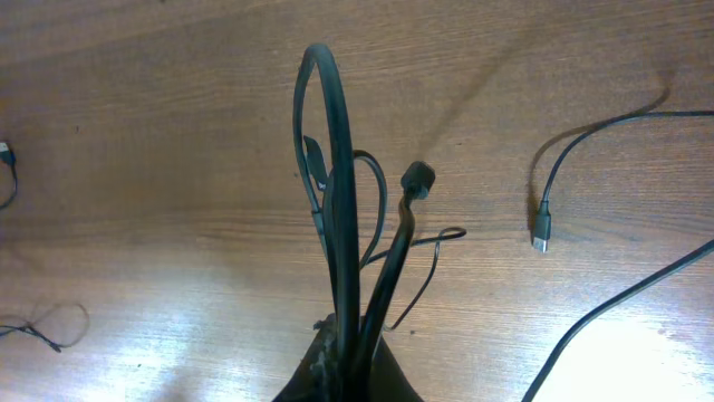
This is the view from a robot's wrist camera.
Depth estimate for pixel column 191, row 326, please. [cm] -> 47.5 cm.
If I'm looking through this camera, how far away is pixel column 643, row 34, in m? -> 0.311 m.
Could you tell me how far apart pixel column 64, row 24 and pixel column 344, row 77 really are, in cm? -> 42.3 cm.
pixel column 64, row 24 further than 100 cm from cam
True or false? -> False.
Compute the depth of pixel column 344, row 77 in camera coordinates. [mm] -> 391 mm.
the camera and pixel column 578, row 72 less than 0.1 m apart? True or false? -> False.
